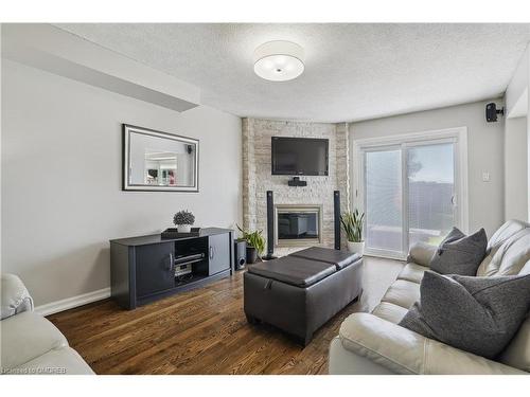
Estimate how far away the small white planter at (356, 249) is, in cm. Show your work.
Endpoints: (347, 247), (364, 247)
Actual size: about 28.0 cm
Apparent size = 364 - 347 = 17 px
Focal length: about 260 px
Distance from the camera = focal length * actual size / apparent size = 260 * 28.0 / 17 = 428.2 cm
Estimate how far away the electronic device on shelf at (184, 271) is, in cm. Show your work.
Endpoints: (174, 270), (191, 270)
Actual size: about 20.5 cm
Apparent size = 191 - 174 = 17 px
Distance from the camera = focal length * actual size / apparent size = 260 * 20.5 / 17 = 313.5 cm
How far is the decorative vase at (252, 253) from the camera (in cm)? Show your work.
Endpoints: (251, 246), (251, 264)
Actual size: about 27.0 cm
Apparent size = 264 - 246 = 18 px
Distance from the camera = focal length * actual size / apparent size = 260 * 27.0 / 18 = 390.0 cm
